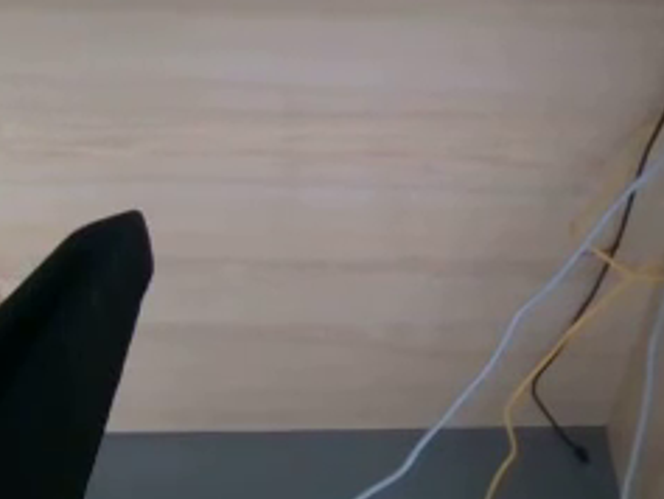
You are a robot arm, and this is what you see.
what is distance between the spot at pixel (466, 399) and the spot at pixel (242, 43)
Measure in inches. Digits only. 22.4
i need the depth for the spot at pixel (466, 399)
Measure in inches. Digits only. 46.3
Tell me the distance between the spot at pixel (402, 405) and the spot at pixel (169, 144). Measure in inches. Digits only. 19.3
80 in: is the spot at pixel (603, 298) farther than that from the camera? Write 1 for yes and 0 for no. 0
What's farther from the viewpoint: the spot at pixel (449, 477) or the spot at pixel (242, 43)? spot at pixel (449, 477)
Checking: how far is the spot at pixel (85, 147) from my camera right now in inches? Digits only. 36.1
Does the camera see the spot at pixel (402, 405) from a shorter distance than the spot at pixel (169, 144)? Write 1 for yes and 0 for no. 0
